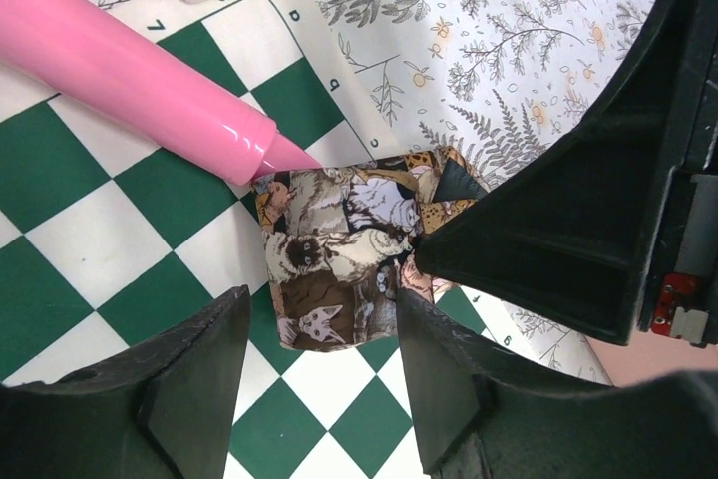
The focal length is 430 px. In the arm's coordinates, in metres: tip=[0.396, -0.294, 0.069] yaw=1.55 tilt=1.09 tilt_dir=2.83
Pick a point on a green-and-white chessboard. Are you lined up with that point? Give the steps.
Green-and-white chessboard: pixel (76, 239)
Where the gripper would land, going straight down: (306, 298)
Offset right in the image ~ -0.077 m
Offset up in the image ~ 0.022 m
Image right, in the arm's axes = (cos(yaw), sin(yaw)) = (cos(1.55), sin(1.55)) = (0.021, 1.000)
Image up, in the arm's axes = (-sin(yaw), cos(yaw)) = (-1.000, 0.021)
Move = offset right * image right + offset up * image up = -0.077 * (0.021, 1.000) + 0.022 * (-1.000, 0.021) = (-0.024, -0.077) m
Target = tip + move = (0.396, -0.294) + (-0.024, -0.077) = (0.372, -0.371) m
Length of the move = sqrt((-0.024)**2 + (-0.077)**2) = 0.081 m
Lined up (within 0.02 m)? 0.081 >= 0.02, so no
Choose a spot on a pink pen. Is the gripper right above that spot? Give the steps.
Pink pen: pixel (55, 37)
Where the gripper would land, going straight down: (306, 298)
Offset right in the image ~ -0.087 m
Offset up in the image ~ 0.084 m
Image right, in the arm's axes = (cos(yaw), sin(yaw)) = (cos(1.55), sin(1.55)) = (0.021, 1.000)
Image up, in the arm's axes = (-sin(yaw), cos(yaw)) = (-1.000, 0.021)
Move = offset right * image right + offset up * image up = -0.087 * (0.021, 1.000) + 0.084 * (-1.000, 0.021) = (-0.086, -0.085) m
Target = tip + move = (0.396, -0.294) + (-0.086, -0.085) = (0.310, -0.379) m
Length of the move = sqrt((-0.086)**2 + (-0.085)**2) = 0.121 m
Lined up (within 0.02 m)? 0.121 >= 0.02, so no
